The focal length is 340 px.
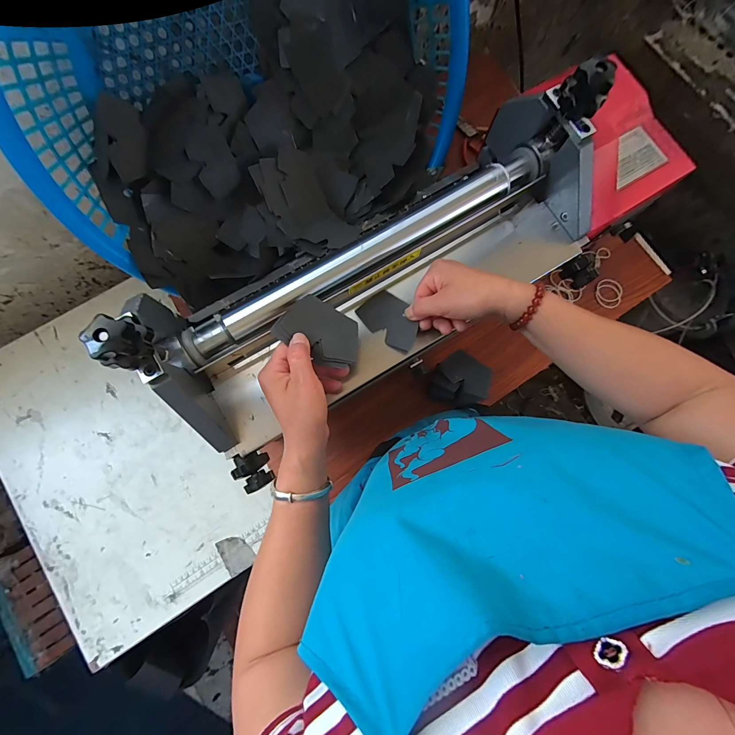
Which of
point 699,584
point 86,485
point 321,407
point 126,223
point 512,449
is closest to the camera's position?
point 699,584

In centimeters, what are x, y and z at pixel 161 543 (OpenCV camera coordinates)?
(-33.2, 28.4, 55.4)

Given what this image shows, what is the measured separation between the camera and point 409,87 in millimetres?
506

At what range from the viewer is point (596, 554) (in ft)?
0.55

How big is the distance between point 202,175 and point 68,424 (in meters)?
0.47

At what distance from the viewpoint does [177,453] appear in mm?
580

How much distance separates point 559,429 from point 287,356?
24.5 centimetres

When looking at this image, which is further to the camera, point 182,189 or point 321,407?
point 182,189

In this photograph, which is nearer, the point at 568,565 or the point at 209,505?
the point at 568,565

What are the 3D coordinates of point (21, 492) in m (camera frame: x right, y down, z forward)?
(-0.561, 0.203, 0.557)

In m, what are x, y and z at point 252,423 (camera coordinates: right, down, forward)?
(-0.135, 0.065, 0.402)

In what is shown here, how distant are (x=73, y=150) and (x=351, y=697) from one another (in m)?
0.57

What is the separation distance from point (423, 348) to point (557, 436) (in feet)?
0.66

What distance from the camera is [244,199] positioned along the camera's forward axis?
1.656 feet

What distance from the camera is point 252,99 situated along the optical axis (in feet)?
1.51

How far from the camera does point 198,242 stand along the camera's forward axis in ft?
1.67

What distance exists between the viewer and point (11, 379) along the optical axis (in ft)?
1.92

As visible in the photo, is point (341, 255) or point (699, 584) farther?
point (341, 255)

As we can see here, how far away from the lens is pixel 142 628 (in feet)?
1.75

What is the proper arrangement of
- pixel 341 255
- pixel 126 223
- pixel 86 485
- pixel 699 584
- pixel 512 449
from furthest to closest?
pixel 86 485, pixel 126 223, pixel 341 255, pixel 512 449, pixel 699 584

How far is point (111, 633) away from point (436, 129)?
0.93m

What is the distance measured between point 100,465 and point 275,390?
1.500 feet

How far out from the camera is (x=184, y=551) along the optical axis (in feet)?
1.81
